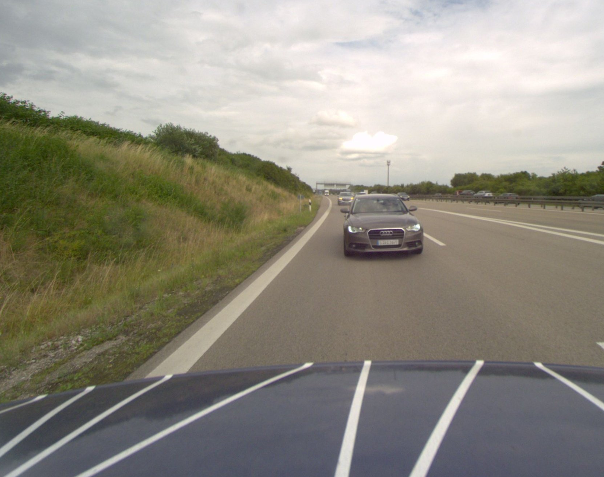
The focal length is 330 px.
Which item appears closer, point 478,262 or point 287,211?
point 478,262

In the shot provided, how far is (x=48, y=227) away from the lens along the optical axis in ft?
30.8

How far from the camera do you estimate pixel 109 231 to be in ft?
30.8

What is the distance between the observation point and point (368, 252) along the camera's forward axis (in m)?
7.04

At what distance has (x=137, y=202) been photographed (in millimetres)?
13957

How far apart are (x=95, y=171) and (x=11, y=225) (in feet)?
19.8

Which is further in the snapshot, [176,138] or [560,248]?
[176,138]

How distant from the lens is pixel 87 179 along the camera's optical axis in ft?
40.6

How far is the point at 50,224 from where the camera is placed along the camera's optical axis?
907cm

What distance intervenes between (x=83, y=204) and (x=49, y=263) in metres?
3.11

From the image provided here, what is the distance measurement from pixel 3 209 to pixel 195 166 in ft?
57.1

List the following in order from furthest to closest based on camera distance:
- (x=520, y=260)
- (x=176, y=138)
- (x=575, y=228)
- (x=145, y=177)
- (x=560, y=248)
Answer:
(x=176, y=138) → (x=145, y=177) → (x=575, y=228) → (x=560, y=248) → (x=520, y=260)

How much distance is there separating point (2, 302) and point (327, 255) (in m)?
5.96

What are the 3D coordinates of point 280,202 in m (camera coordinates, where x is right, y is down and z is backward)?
(-1.88, -3.83, -35.66)

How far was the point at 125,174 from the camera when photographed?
16.2 metres

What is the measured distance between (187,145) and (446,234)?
4128 cm

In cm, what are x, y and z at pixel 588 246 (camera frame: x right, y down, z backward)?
(785, 31, -780)

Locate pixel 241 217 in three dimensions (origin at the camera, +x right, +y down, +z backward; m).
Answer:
(-2.69, -1.09, -16.88)

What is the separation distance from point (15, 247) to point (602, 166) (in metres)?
87.4

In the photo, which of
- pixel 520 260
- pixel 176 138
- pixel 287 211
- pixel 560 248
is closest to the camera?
pixel 520 260

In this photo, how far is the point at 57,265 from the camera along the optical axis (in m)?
8.32

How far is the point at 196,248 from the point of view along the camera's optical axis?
1262 centimetres

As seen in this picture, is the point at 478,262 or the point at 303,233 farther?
the point at 303,233
